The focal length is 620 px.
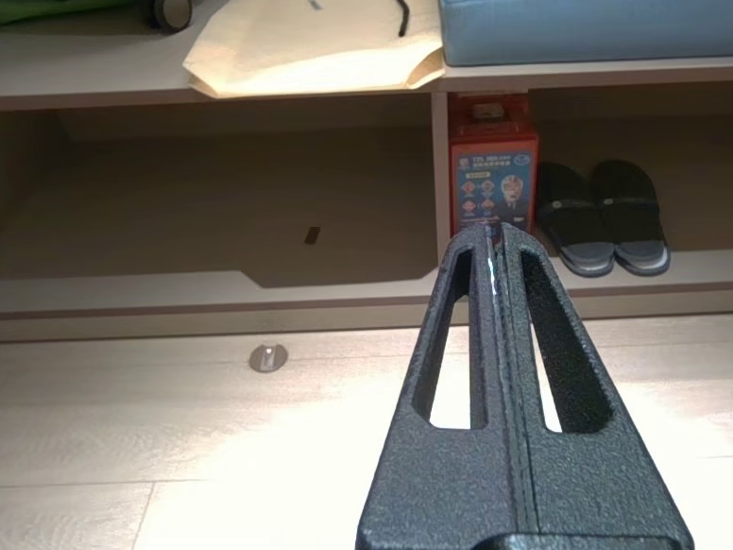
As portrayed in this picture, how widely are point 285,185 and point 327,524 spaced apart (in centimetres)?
62.0

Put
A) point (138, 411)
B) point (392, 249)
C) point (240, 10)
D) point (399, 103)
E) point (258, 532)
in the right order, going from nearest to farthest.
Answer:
point (258, 532)
point (240, 10)
point (138, 411)
point (392, 249)
point (399, 103)

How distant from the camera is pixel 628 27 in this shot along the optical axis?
26.15 inches

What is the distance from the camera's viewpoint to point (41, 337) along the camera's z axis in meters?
1.05

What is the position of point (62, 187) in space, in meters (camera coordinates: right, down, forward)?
(-0.566, -0.165, 1.227)

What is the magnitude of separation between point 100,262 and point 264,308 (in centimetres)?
30.7

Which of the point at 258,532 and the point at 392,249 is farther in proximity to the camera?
the point at 392,249

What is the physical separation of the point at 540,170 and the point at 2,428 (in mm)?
930

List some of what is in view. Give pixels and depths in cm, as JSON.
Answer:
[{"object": "small dark scrap", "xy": [312, 235], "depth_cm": 105.5}, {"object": "red box", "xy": [495, 165], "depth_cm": 89.6}, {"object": "shoe shelf", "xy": [682, 270], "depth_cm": 90.2}]

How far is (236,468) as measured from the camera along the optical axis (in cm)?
84.2

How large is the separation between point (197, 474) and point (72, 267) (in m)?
0.44

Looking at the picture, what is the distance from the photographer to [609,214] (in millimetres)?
967

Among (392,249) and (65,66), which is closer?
(65,66)

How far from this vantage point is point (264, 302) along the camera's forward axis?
3.164ft

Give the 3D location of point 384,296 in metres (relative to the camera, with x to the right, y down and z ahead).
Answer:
(0.030, 0.032, 0.943)

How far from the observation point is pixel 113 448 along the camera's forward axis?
35.18 inches

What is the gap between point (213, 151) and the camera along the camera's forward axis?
1254 mm

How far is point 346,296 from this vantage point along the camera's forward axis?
0.95 meters
